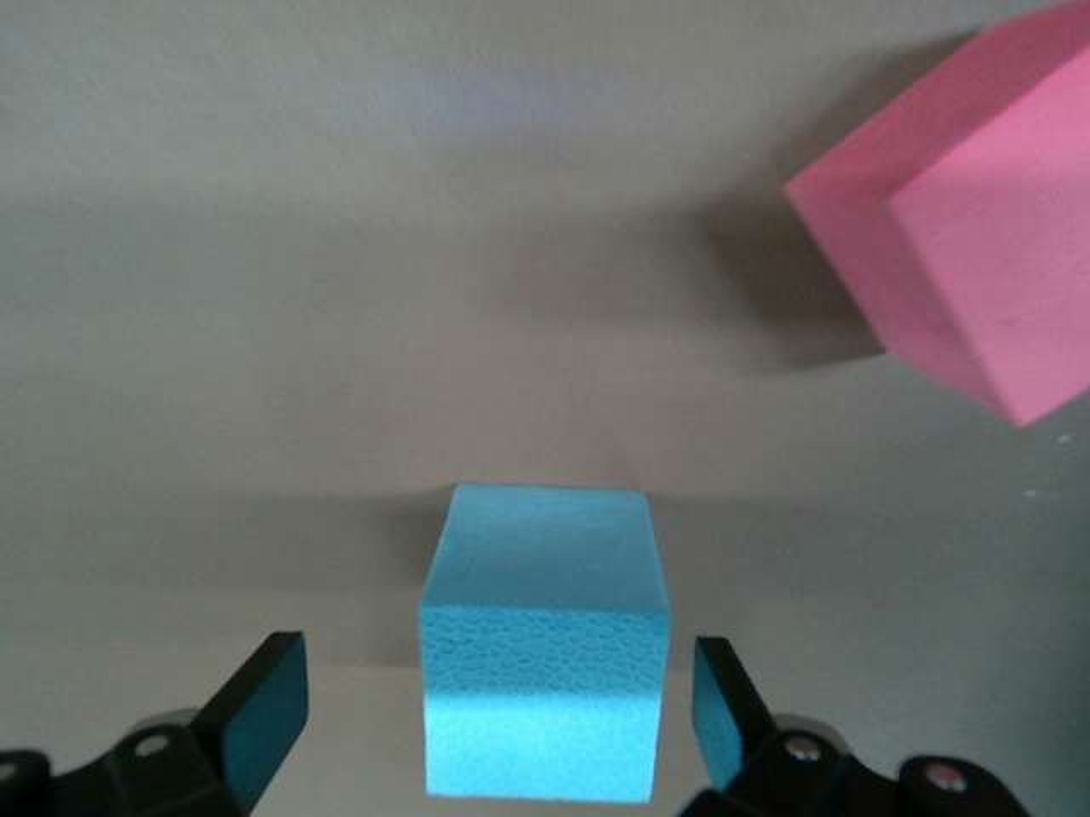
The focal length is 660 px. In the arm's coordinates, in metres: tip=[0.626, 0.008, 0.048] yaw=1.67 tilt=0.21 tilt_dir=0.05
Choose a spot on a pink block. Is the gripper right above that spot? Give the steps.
Pink block: pixel (947, 211)
Going straight down, the gripper lands at: (505, 650)
Error right in the image ≈ 0.088 m
Error up in the image ≈ 0.104 m
Image right, in the arm's axes = (cos(yaw), sin(yaw)) = (cos(1.67), sin(1.67)) = (-0.099, 0.995)
Image up, in the arm's axes = (-sin(yaw), cos(yaw)) = (-0.995, -0.099)
Move = error right * image right + error up * image up = 0.088 * (-0.099, 0.995) + 0.104 * (-0.995, -0.099) = (-0.112, 0.077) m
New position = tip + move = (0.626, 0.008) + (-0.112, 0.077) = (0.514, 0.085) m
Length of the move = sqrt((-0.112)^2 + 0.077^2) = 0.136 m
Lined up (within 0.02 m)? 0.136 >= 0.02, so no
